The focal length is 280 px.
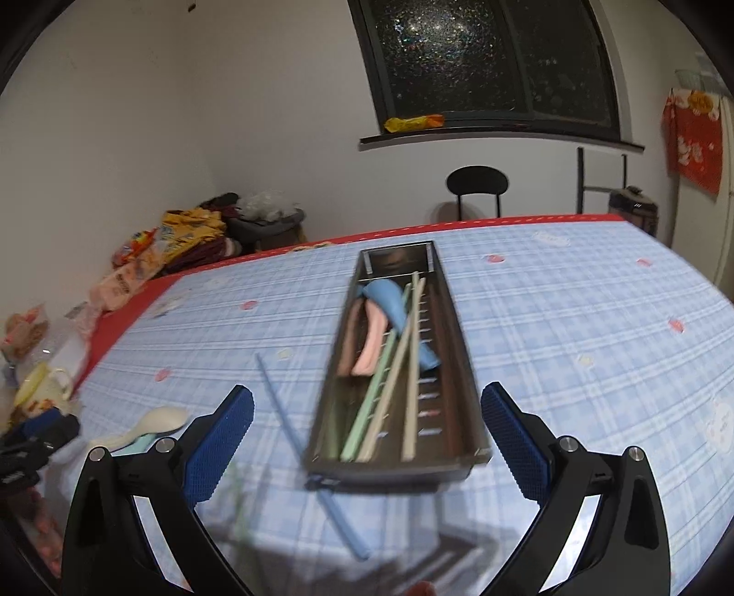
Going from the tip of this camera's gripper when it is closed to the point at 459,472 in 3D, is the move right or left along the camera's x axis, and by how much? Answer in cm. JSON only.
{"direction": "right", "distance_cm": 5.0}

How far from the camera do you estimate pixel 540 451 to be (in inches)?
2.40

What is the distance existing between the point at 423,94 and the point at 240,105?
84.1 cm

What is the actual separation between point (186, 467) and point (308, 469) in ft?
0.28

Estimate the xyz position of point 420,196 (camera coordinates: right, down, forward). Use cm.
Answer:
(24.4, -47.8, 116.5)

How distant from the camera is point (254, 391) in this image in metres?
0.24

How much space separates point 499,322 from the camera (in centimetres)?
25.1

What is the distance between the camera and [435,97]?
1.00m

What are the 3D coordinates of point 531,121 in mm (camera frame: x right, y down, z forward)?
(798, -882, 969)

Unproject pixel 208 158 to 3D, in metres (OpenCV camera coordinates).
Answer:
(-0.776, -0.730, 1.110)

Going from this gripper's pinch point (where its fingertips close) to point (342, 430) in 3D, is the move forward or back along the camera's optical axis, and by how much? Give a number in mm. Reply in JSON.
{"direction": "forward", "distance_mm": 50}

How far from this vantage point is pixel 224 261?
607 millimetres

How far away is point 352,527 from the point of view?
0.13 metres

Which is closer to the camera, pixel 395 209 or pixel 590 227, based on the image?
pixel 590 227

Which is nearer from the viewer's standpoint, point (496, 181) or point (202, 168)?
point (496, 181)

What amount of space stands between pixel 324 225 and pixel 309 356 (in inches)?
43.13

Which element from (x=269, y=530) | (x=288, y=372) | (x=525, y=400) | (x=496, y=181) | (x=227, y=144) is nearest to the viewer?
(x=269, y=530)

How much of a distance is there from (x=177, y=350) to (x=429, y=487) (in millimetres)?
349

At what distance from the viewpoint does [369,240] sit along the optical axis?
0.51 m

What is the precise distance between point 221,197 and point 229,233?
0.23 meters

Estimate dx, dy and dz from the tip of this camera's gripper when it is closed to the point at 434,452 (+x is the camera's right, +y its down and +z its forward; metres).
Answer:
(0.043, 0.059, 0.032)

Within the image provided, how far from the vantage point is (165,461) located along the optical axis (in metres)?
0.05

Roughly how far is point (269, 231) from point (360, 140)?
54.8cm

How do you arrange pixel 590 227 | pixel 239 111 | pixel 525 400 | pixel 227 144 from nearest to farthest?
1. pixel 525 400
2. pixel 590 227
3. pixel 239 111
4. pixel 227 144

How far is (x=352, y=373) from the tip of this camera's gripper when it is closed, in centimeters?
9.2

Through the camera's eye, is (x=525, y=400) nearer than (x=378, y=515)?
No

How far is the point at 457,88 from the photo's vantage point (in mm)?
962
